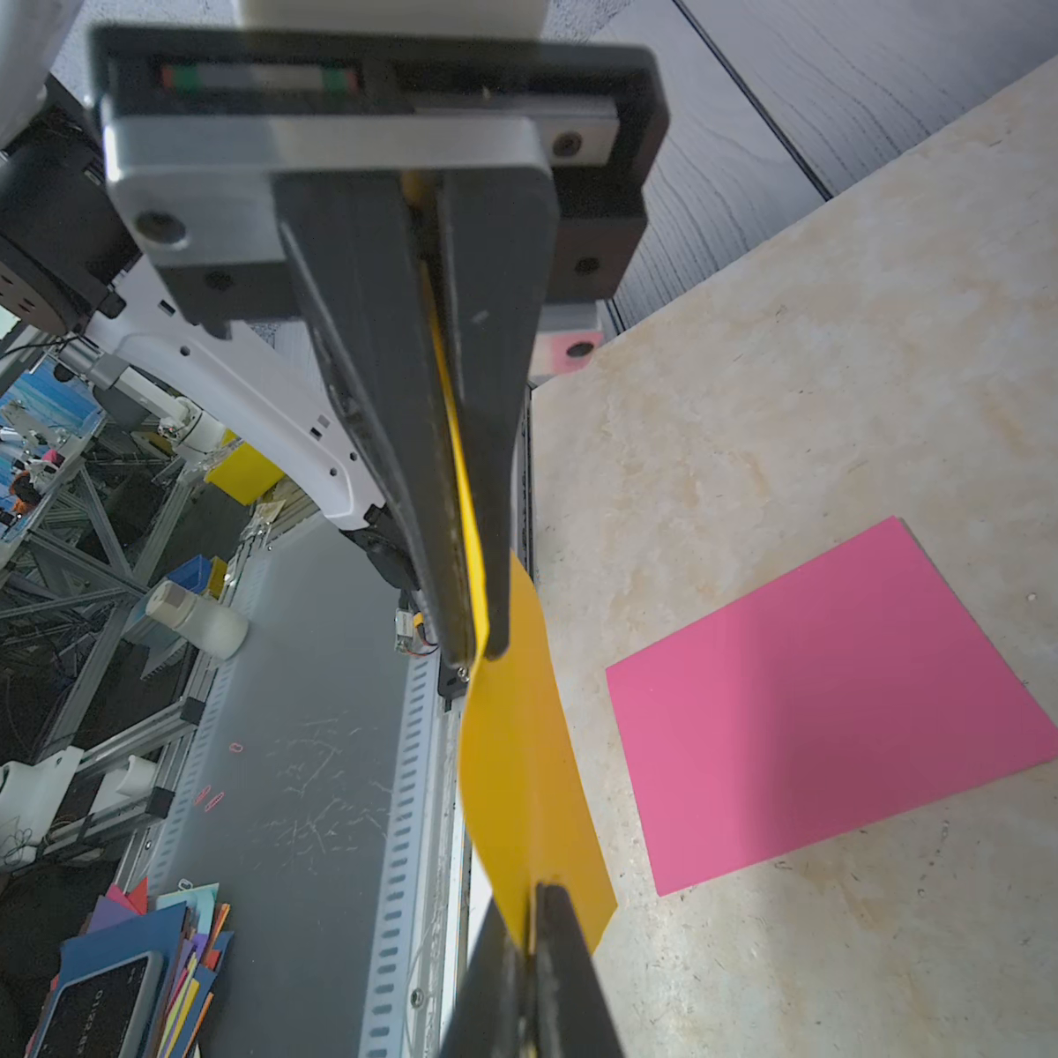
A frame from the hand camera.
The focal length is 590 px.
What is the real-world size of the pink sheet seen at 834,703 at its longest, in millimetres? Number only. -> 206
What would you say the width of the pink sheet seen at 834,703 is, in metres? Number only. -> 0.141
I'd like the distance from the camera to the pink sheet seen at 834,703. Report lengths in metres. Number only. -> 0.329
